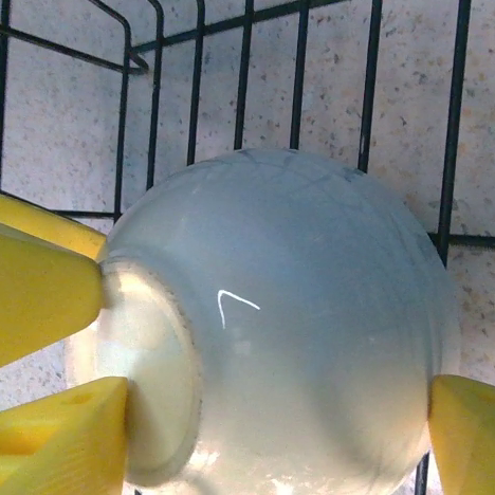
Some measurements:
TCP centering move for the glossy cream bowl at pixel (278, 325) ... left by 1mm and up by 24mm
